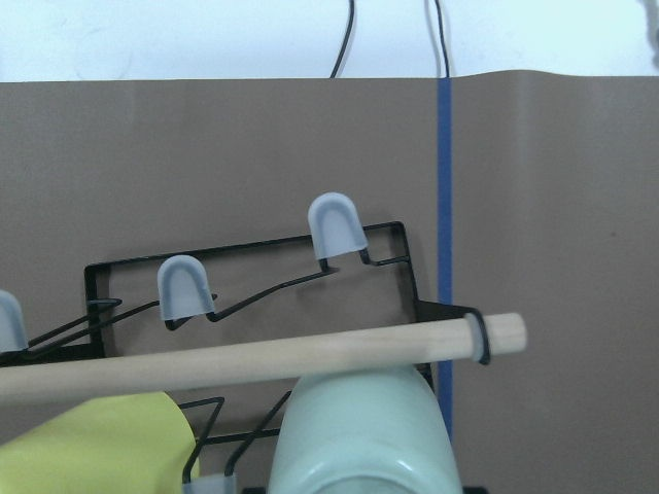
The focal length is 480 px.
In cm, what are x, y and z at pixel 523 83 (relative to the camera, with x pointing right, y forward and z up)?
(14.0, 34.4, 11.9)

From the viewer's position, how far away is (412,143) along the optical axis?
34.6cm

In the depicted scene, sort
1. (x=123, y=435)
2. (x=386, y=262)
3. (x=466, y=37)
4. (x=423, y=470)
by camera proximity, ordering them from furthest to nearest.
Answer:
1. (x=466, y=37)
2. (x=386, y=262)
3. (x=123, y=435)
4. (x=423, y=470)

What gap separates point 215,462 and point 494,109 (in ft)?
1.050

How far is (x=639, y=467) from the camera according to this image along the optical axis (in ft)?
1.066

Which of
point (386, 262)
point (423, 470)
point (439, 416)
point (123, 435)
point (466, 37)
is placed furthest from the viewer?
point (466, 37)

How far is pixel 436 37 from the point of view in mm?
390

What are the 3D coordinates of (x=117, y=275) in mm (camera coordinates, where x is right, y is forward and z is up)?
(-154, 347, -19)

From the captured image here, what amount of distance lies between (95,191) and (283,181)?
0.141 metres

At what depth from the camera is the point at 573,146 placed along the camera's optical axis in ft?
1.120

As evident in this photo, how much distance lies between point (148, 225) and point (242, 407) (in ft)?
0.483

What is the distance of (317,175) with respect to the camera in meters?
0.348

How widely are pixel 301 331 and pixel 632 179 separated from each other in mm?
259

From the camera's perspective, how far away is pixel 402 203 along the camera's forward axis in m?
0.344

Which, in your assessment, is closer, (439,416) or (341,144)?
(439,416)

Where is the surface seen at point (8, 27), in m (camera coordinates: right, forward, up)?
(-0.274, 0.405, 0.190)

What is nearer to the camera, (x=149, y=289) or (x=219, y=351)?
(x=219, y=351)

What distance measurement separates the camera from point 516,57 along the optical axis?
15.08 inches

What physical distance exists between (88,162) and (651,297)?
417mm

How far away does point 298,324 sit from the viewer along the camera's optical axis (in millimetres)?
339

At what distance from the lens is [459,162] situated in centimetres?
34.4

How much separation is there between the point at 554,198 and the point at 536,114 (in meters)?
0.061

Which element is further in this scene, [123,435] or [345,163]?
[345,163]
